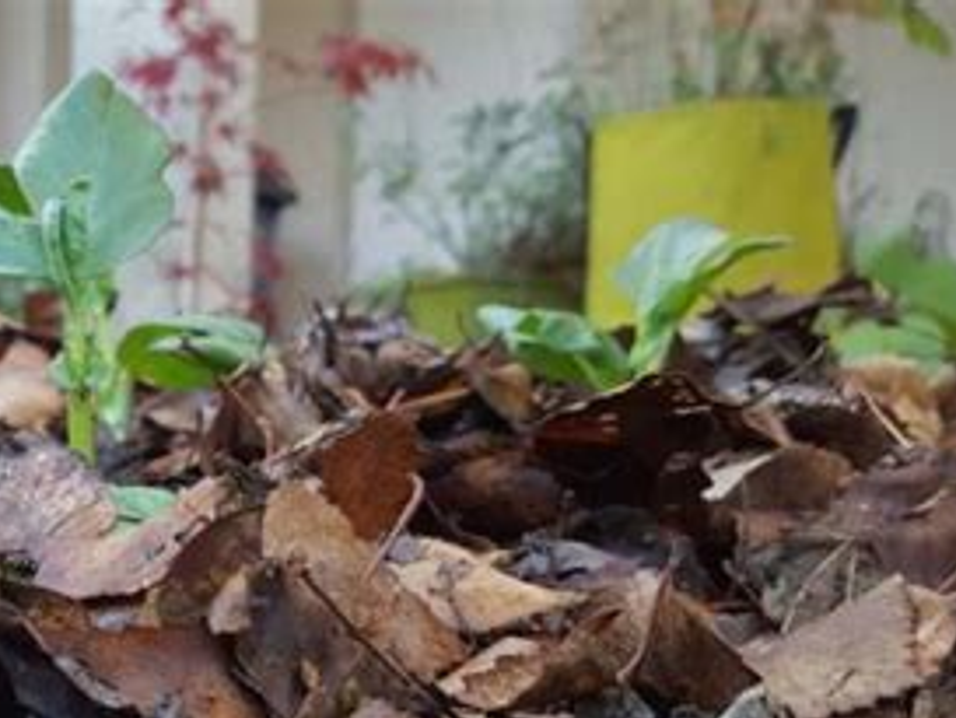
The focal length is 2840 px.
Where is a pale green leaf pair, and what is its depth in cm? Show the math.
Position in the image: (653, 295)
Edge pixels: (527, 366), (779, 236)
Size in pixels = sqrt((779 - 527)^2 + (366 - 236)^2) = 284 px
Physical size: about 6.7 cm
Distance = focal length * physical size / size in pixels = 2840 * 6.7 / 284 = 67.0 cm
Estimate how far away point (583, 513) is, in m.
0.597
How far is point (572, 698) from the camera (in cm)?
47.5
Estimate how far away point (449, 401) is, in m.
0.671
